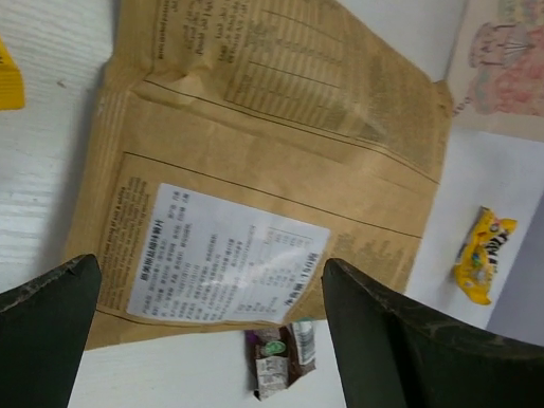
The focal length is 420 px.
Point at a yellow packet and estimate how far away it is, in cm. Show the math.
Position in the image: (475, 269)
Endpoints: (468, 297), (495, 215)
Span in the image = √((495 − 468)² + (297 − 215)²) = 86 px
Real span ≈ 11.0 cm
Depth = focal length × real span ÷ span in the image = 420 × 11.0 ÷ 86 = 53.7 cm
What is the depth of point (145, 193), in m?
0.182
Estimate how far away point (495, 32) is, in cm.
35.5
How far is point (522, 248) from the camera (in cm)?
70.4
